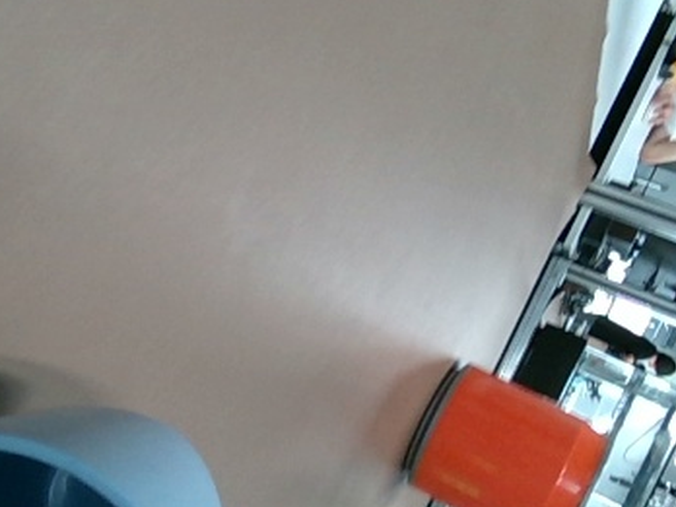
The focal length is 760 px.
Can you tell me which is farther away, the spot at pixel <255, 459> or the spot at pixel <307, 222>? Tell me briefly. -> That would be the spot at pixel <255, 459>.
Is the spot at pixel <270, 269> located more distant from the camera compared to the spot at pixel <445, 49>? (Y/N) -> N
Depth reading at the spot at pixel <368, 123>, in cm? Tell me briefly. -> That's 39.1 centimeters.
